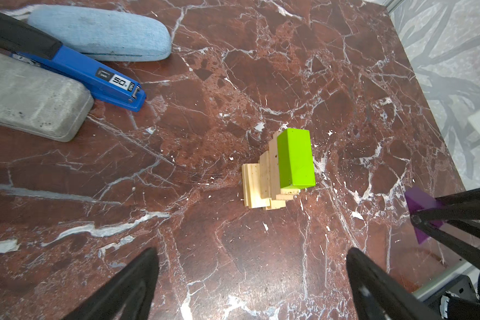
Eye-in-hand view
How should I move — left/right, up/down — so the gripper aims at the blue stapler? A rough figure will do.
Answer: left: 237 mm, up: 95 mm
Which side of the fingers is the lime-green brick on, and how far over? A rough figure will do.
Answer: right: 47 mm
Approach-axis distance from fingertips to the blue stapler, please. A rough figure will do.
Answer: around 171 mm
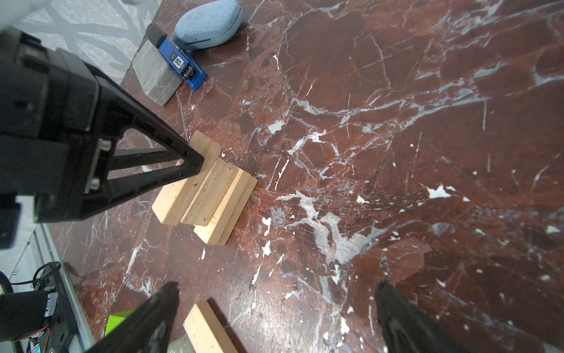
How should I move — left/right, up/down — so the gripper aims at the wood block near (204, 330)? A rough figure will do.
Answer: left: 62 mm, down: 111 mm
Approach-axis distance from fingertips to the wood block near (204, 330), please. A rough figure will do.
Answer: around 43 mm
